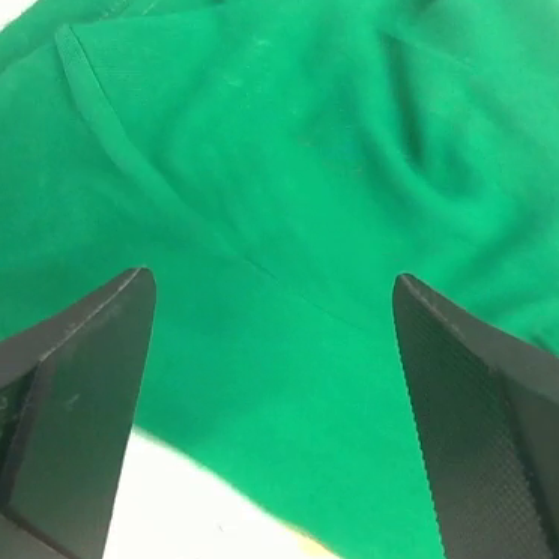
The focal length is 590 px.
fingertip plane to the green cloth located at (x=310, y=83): 98 mm
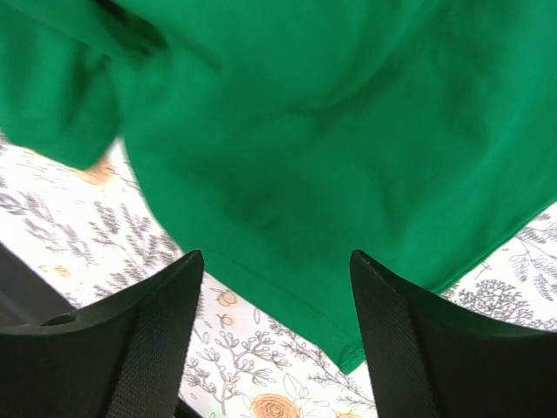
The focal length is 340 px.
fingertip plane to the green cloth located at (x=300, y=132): 58 mm
